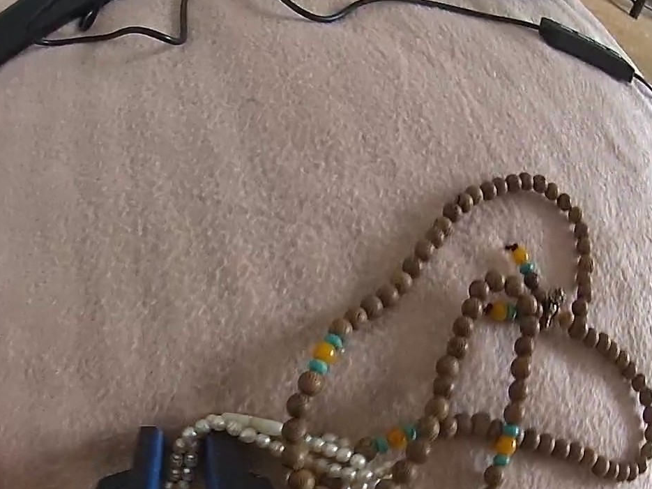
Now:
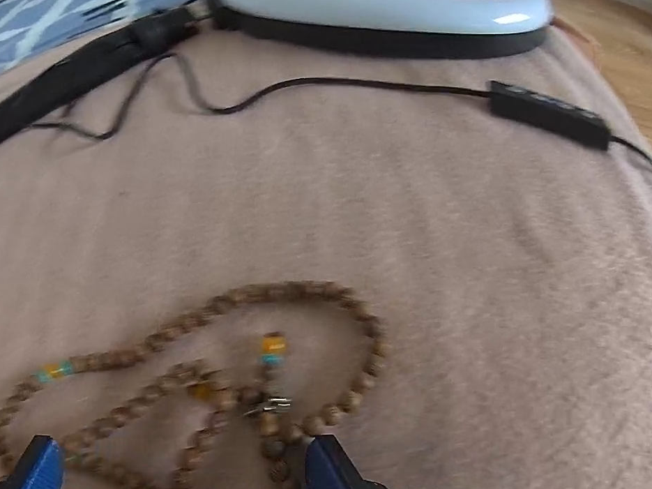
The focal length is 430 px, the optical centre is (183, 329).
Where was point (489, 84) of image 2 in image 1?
[540, 20]
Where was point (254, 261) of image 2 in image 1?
[455, 169]
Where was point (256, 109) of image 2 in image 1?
[356, 20]
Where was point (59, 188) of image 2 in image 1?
[141, 100]
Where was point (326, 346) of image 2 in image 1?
[547, 246]
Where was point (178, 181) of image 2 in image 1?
[322, 86]
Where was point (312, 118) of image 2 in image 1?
[423, 34]
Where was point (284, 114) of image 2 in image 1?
[393, 27]
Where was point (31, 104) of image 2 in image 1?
[39, 18]
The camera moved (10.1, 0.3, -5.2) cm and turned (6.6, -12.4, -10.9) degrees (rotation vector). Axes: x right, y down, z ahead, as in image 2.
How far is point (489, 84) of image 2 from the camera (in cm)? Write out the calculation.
Match in image 1: (540, 20)
Lens distortion: too large to triangulate
Depth by eye: about 14.1 cm
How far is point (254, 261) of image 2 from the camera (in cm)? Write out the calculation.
Match in image 1: (455, 169)
Lens distortion: too large to triangulate
Depth by eye: about 15.2 cm
